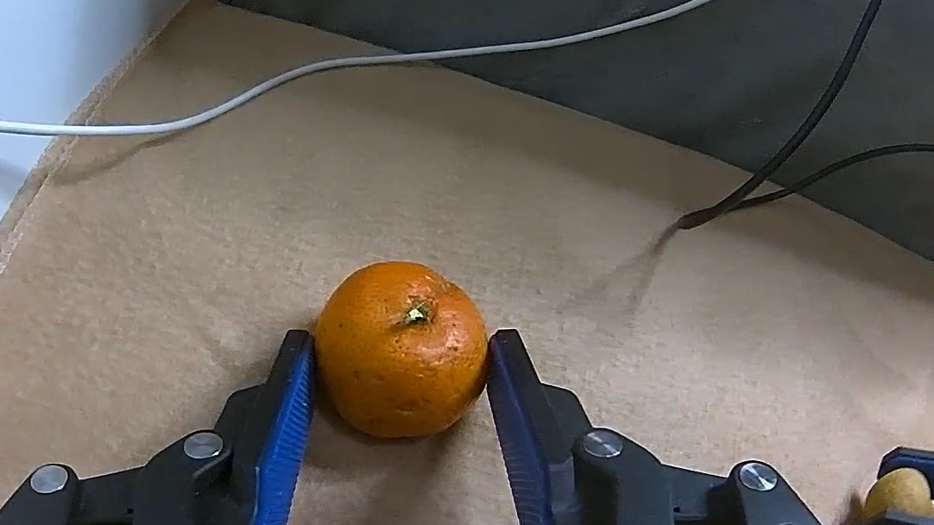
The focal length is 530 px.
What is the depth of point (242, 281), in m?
0.14
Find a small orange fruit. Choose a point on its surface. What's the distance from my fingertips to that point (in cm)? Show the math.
Where the fingertips would meet: at (403, 346), depth ≈ 13.1 cm
Small orange fruit: at (396, 337), depth ≈ 10.3 cm
Forward = object depth - fingertip depth = 10.3 - 13.1 = -2.8 cm
Right of the fingertips ≈ -0.1 cm
Down from the fingertips ≈ -0.9 cm
Distance = √(forward² + right² + down²) = √((-2.8)² + (-0.1)² + (-0.9)²) = 2.9 cm
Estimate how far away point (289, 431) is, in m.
0.09
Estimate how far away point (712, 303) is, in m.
0.17
